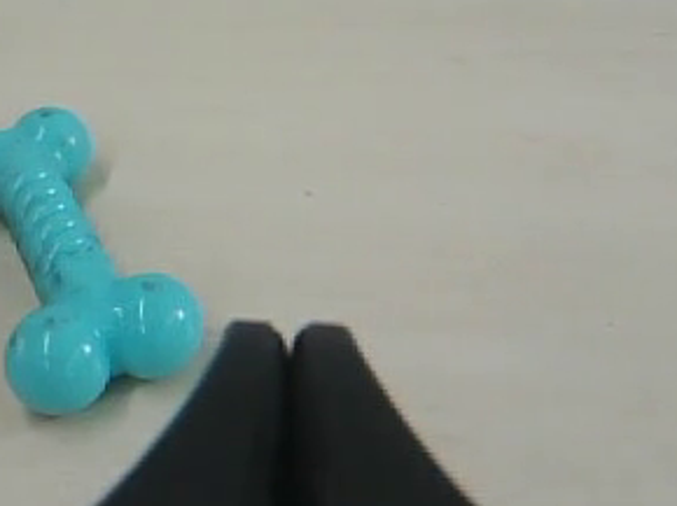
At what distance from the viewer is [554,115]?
47.9 cm

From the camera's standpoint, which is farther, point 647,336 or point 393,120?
point 393,120

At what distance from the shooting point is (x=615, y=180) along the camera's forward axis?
44.6 centimetres

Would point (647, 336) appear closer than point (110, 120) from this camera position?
Yes

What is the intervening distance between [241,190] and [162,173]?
0.110 feet

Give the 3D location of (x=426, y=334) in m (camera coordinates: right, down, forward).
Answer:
(0.028, 0.026, 0.383)

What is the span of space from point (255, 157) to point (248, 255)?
0.058 metres

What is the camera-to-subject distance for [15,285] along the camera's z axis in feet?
1.292

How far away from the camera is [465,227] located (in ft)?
1.387

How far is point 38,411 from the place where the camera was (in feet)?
1.128

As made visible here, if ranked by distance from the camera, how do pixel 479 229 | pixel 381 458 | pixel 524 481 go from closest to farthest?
1. pixel 381 458
2. pixel 524 481
3. pixel 479 229

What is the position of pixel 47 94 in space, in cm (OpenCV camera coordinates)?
(-12.5, -6.8, 48.5)

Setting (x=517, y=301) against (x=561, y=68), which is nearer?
(x=517, y=301)

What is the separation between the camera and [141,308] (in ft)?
1.146

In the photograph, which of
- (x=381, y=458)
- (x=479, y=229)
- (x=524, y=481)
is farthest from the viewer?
(x=479, y=229)

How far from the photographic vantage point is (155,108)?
47.7 centimetres

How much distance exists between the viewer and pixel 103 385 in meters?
0.347

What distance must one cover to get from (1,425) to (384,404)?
0.274m

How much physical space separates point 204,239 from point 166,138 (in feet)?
0.214

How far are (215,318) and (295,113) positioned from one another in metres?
0.123

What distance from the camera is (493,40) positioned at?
52.4 centimetres

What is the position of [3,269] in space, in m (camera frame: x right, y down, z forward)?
(-0.117, 0.006, 0.400)

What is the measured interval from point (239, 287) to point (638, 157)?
17.0 centimetres
